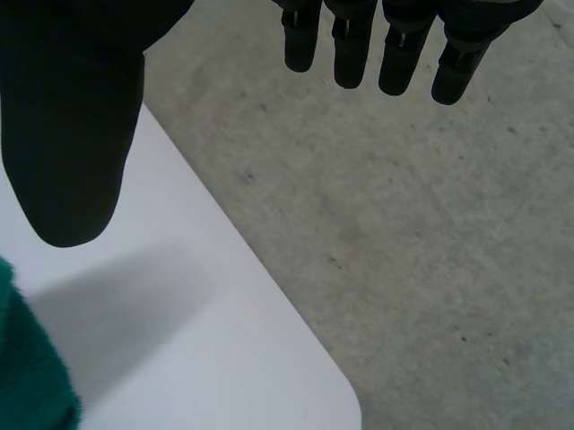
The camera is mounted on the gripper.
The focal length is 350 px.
The range from the camera to the spot at (253,359) is 42.9 cm.
The spot at (444,245) lies at roughly 56.2 cm from the camera.
Seen from the camera, the spot at (232,134) lies at a depth of 60.9 cm.
